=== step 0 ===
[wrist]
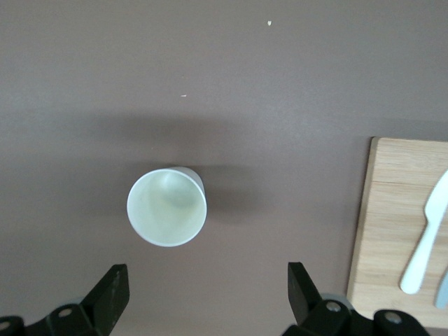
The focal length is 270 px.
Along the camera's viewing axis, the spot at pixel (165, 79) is 316 mm out.
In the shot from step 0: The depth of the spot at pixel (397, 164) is 314 mm.
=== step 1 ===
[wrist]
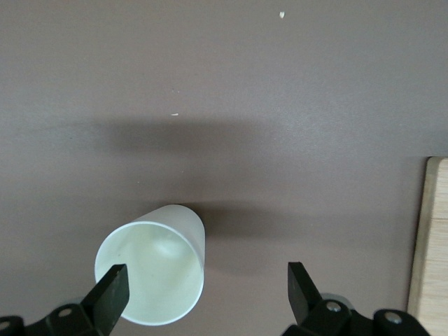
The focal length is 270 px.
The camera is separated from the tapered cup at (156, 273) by 234 mm.
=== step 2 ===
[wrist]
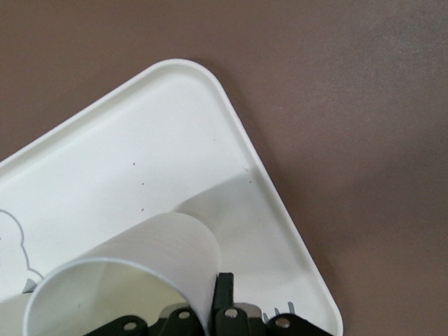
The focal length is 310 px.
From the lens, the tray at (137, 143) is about 214 mm away.
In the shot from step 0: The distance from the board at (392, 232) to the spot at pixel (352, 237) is 46 mm.
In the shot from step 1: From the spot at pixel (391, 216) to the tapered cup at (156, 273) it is 220 mm.
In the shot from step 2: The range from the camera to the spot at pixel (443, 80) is 179 mm.
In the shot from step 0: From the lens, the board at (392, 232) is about 327 mm away.
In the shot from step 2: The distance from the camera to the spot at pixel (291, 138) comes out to 198 mm.
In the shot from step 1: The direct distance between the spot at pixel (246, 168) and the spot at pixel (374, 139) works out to 118 mm.
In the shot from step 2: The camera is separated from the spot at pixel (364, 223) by 195 mm.
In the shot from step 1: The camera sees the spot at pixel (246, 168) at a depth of 252 mm.
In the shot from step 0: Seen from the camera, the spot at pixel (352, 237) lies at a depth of 344 mm.
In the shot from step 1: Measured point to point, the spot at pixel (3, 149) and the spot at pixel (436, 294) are 430 mm apart.
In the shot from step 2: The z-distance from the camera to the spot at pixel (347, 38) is 187 mm.
